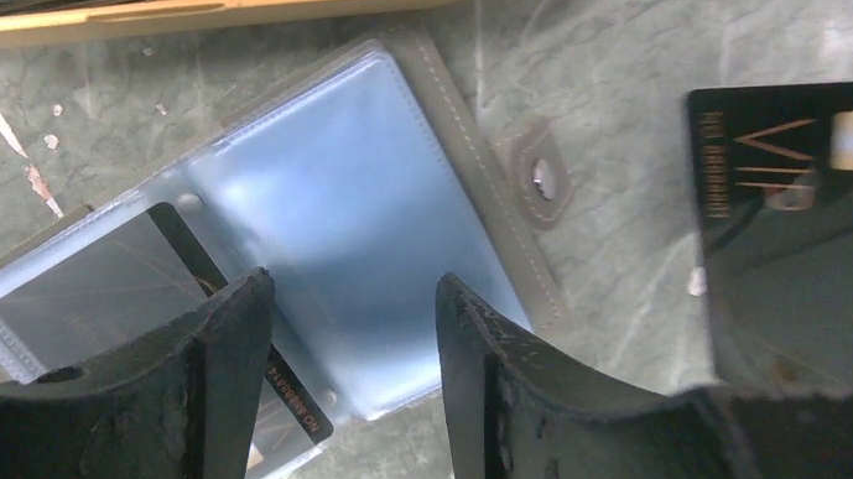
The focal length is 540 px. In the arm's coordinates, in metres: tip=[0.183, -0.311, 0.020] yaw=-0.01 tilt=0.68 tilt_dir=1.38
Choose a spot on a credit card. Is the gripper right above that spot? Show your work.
Credit card: pixel (766, 277)
Spot straight below the gripper: (351, 275)
Error right in the image ≈ 0.076 m
Error up in the image ≈ 0.016 m
Image right, in the arm's axes = (cos(yaw), sin(yaw)) = (cos(-0.01), sin(-0.01)) = (1.000, -0.010)
Image up, in the arm's axes = (-sin(yaw), cos(yaw)) = (0.010, 1.000)
Move = error right × image right + error up × image up = 0.076 × (1.000, -0.010) + 0.016 × (0.010, 1.000) = (0.076, 0.015) m
Target = tip + move = (0.183, -0.311) + (0.076, 0.015) = (0.259, -0.296) m
Length of the move = √(0.076² + 0.015²) = 0.077 m
Lined up (within 0.02 m)? 0.077 ≥ 0.02, so no
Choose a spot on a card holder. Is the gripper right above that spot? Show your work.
Card holder: pixel (348, 202)
Spot straight below the gripper: (351, 275)
Error right in the image ≈ -0.001 m
Error up in the image ≈ 0.021 m
Image right, in the arm's axes = (cos(yaw), sin(yaw)) = (cos(-0.01), sin(-0.01)) = (1.000, -0.010)
Image up, in the arm's axes = (-sin(yaw), cos(yaw)) = (0.010, 1.000)
Move = error right × image right + error up × image up = -0.001 × (1.000, -0.010) + 0.021 × (0.010, 1.000) = (-0.001, 0.021) m
Target = tip + move = (0.183, -0.311) + (-0.001, 0.021) = (0.182, -0.290) m
Length of the move = √((-0.001)² + 0.021²) = 0.021 m
Lined up (within 0.02 m)? 0.021 ≥ 0.02, so no
